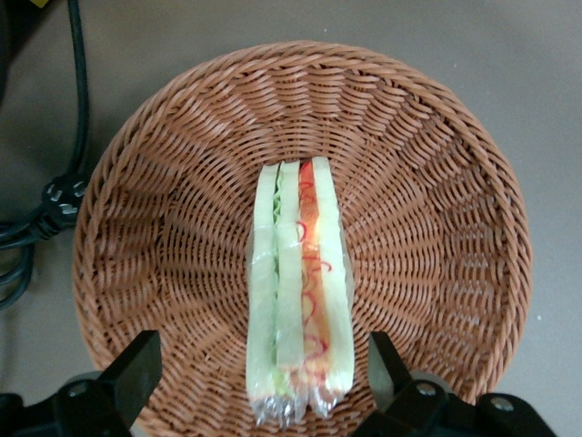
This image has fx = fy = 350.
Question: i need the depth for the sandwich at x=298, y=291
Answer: About 0.178 meters

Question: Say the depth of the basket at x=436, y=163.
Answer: About 0.244 meters

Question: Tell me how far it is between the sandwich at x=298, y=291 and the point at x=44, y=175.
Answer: About 0.227 meters

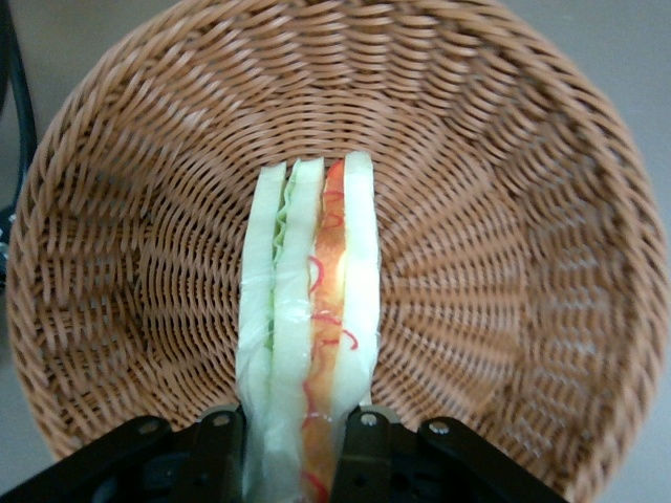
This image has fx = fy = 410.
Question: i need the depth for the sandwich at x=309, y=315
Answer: About 0.127 meters

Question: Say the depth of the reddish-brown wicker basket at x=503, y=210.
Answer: About 0.209 meters

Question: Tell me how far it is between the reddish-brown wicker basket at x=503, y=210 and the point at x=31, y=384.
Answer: About 0.247 meters

